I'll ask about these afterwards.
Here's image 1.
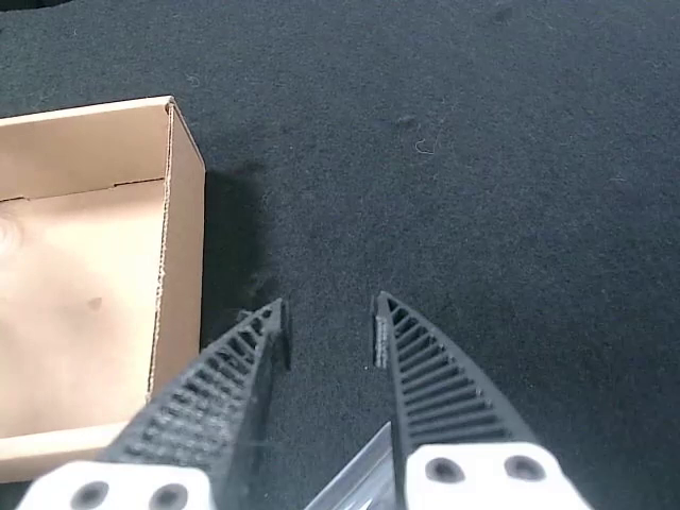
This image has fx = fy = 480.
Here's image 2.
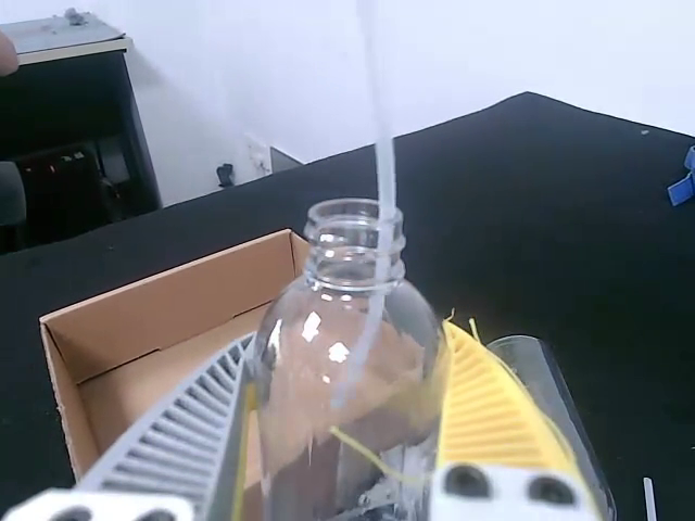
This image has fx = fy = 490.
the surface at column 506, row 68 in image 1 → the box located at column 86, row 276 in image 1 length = 25 cm
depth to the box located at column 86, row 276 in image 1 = 24 cm
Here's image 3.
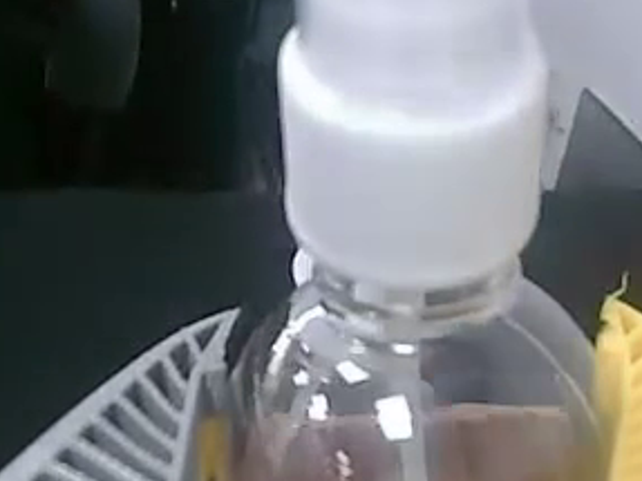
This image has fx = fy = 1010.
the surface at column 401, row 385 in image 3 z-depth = 10 cm
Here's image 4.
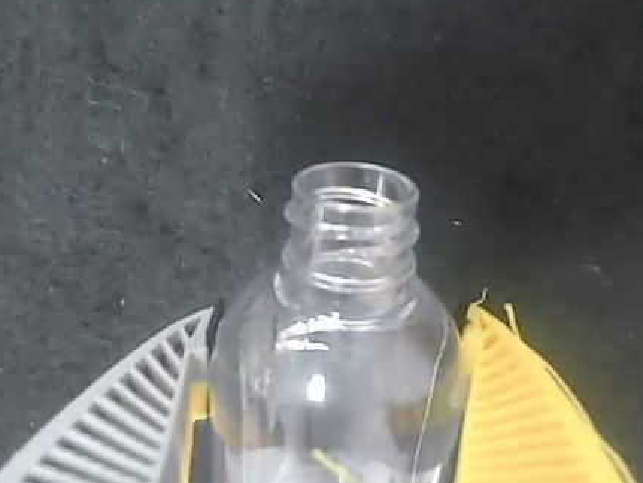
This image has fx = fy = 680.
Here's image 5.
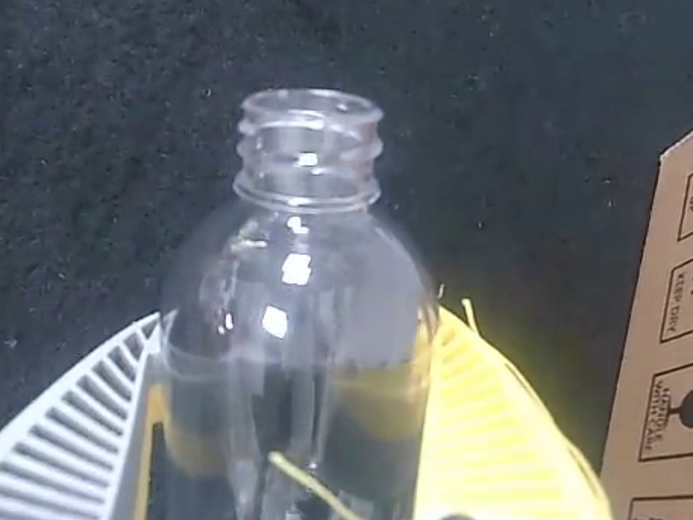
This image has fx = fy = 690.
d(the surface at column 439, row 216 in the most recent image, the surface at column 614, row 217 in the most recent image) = 6 cm
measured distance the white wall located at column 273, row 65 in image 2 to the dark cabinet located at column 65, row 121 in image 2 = 66 cm
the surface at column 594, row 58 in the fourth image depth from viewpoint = 14 cm
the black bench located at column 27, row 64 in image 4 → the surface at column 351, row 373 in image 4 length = 9 cm
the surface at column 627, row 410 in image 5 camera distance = 19 cm
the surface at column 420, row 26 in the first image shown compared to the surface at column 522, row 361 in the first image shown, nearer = The surface at column 522, row 361 in the first image shown
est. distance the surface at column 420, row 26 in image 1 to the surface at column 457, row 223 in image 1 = 14 cm
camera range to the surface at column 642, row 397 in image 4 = 17 cm
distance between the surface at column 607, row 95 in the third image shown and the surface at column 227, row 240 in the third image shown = 107 cm
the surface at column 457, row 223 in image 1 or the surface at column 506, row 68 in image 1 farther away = The surface at column 506, row 68 in image 1
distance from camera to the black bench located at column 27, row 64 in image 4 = 14 cm
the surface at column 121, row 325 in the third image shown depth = 35 cm
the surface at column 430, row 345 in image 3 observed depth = 10 cm
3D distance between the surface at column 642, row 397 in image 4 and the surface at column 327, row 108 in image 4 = 11 cm
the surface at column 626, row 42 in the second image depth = 62 cm
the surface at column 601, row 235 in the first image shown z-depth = 22 cm
